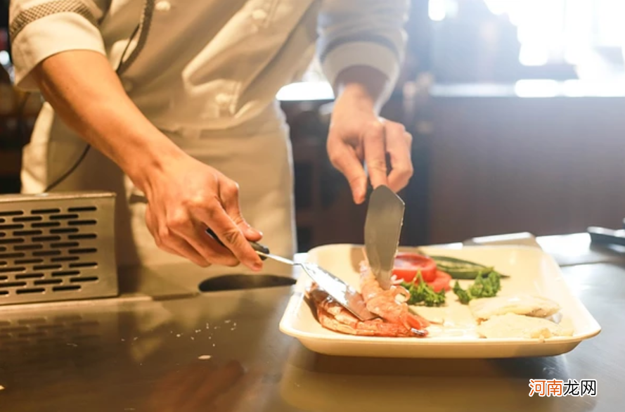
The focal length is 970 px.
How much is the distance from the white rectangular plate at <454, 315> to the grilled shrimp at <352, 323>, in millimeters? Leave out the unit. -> 163
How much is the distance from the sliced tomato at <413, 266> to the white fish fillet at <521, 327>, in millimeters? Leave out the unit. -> 293
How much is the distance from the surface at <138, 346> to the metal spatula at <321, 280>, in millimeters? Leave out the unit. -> 212
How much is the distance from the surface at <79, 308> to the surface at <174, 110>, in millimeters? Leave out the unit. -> 333
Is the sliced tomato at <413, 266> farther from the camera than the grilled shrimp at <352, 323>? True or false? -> True
